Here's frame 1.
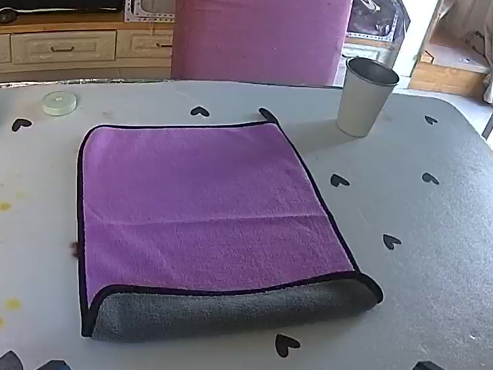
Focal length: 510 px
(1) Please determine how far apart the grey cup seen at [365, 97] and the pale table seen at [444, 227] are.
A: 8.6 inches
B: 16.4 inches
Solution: A
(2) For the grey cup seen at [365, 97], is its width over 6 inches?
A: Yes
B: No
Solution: B
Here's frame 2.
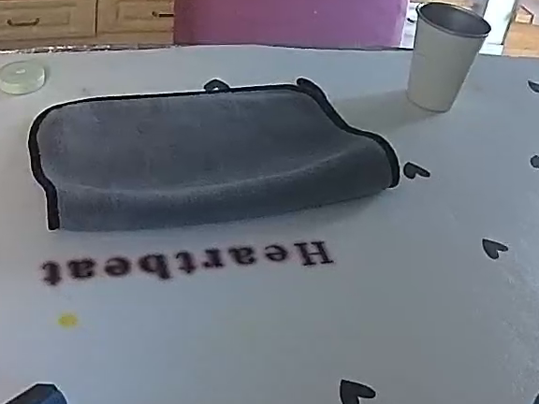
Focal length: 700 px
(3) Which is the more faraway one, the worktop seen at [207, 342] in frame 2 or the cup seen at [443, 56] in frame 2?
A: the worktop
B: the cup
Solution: B
